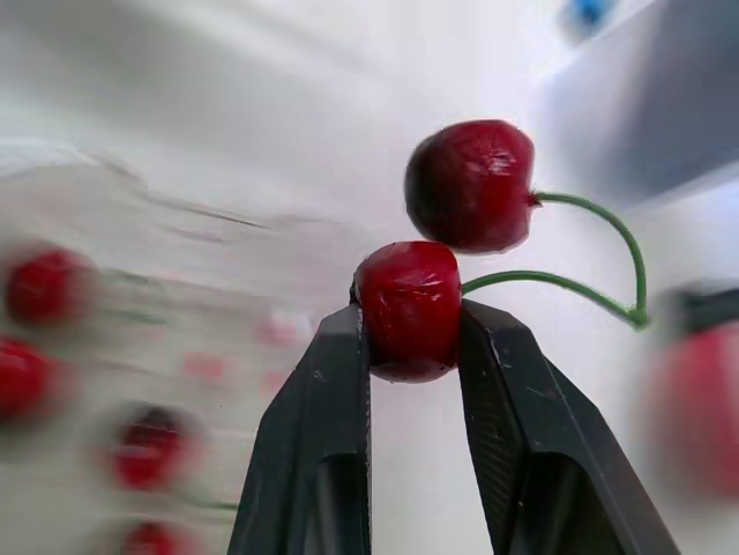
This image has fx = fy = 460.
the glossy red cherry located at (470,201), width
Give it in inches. Somewhere near 1.0 in.
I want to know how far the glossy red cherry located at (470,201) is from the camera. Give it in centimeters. Close to 9.0 cm.
